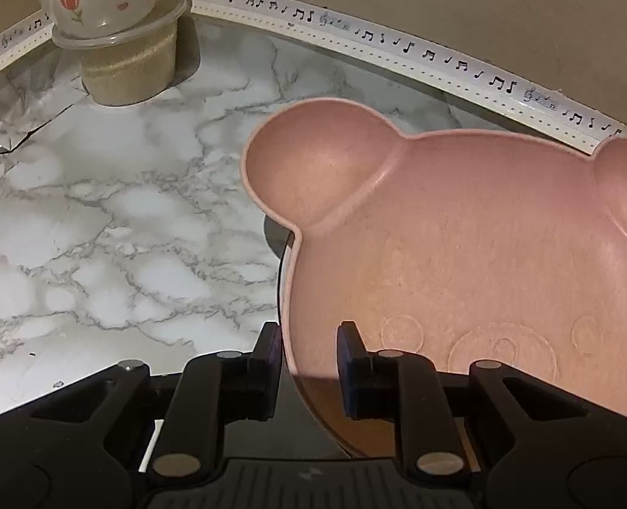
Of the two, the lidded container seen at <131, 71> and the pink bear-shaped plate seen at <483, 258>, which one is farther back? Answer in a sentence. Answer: My answer is the lidded container.
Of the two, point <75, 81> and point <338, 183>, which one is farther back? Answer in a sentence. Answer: My answer is point <75, 81>.
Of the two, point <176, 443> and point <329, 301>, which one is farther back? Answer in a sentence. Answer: My answer is point <329, 301>.
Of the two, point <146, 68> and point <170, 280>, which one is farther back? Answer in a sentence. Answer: My answer is point <146, 68>.
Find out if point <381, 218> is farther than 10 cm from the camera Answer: yes
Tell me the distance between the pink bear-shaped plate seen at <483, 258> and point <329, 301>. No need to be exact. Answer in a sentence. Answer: I'd say 8 cm.
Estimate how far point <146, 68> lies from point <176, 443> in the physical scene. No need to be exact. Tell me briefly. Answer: 33 cm or so.
